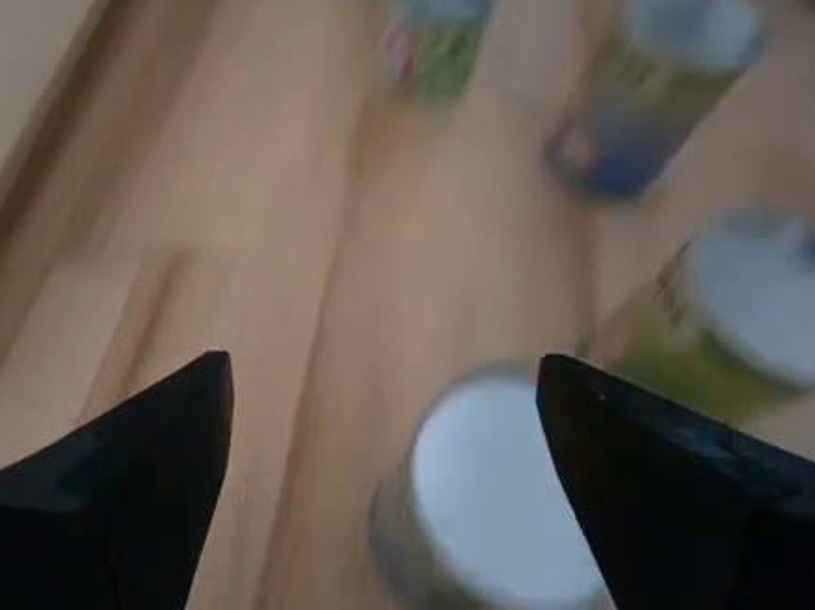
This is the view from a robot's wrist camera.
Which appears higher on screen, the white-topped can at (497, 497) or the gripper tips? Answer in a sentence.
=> In the image, the gripper tips appear higher than the white-topped can at (497, 497).
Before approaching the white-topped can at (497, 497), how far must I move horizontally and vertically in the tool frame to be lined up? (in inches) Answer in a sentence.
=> To line the gripper up with the white-topped can at (497, 497) in its own frame, it should move 1.3 inches right and 2.4 inches down.
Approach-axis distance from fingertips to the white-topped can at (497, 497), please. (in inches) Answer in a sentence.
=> Moving straight along its axis, the tool tip reaches the level of the white-topped can at (497, 497) after 1.7 inches.
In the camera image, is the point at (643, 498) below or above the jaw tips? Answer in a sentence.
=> In the camera image, the point at (643, 498) is below the jaw tips.
